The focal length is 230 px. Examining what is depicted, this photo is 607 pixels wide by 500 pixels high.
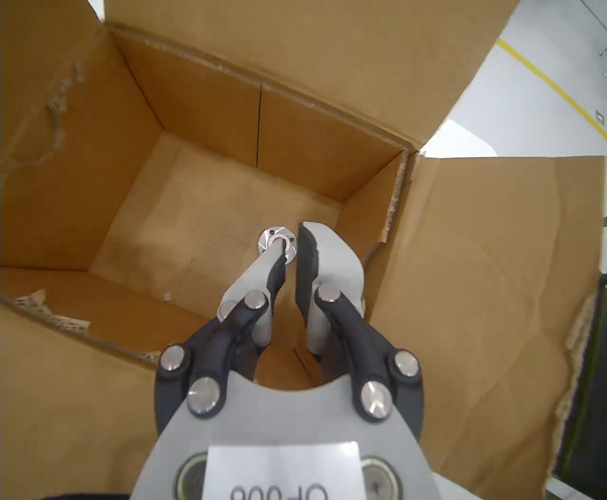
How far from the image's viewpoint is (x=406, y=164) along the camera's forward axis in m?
0.206

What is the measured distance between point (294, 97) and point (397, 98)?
86mm

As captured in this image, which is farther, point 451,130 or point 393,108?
point 451,130

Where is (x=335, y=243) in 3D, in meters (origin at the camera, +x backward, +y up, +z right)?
(-0.108, -0.001, 0.019)

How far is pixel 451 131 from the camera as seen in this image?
16.41 inches

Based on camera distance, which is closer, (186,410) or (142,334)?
(186,410)

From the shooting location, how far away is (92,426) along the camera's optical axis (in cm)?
12.3

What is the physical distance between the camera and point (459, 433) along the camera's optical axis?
128 millimetres

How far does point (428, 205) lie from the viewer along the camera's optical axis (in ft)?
0.599

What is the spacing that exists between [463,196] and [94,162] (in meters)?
0.350

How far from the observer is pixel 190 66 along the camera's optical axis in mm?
196

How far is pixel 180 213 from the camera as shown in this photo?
31.2 centimetres

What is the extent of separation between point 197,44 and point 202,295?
0.886 ft

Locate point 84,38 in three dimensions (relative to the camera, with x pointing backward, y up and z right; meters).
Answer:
(-0.165, 0.170, -0.175)

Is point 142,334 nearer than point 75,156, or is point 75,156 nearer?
point 142,334

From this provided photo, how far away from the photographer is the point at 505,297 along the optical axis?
0.139 m

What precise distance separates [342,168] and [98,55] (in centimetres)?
25.6
